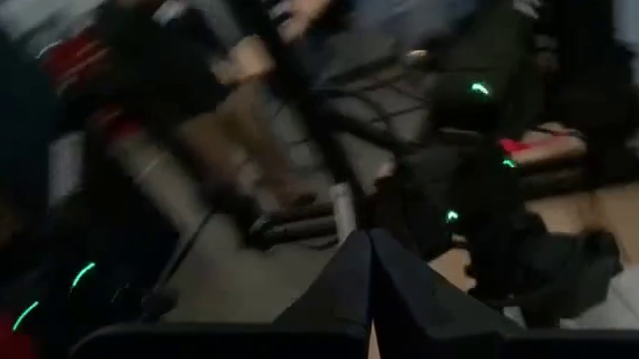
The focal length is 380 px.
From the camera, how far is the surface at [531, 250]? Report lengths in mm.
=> About 286 millimetres from the camera.
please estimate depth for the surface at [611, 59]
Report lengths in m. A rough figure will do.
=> Estimated at 0.41 metres.
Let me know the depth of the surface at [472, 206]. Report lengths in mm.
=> The camera is 281 millimetres from the surface at [472, 206].
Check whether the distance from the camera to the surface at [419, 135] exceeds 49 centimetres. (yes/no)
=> No.
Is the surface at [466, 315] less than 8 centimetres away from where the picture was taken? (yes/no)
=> Yes.
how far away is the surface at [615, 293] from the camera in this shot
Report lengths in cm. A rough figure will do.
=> 35 centimetres, roughly.
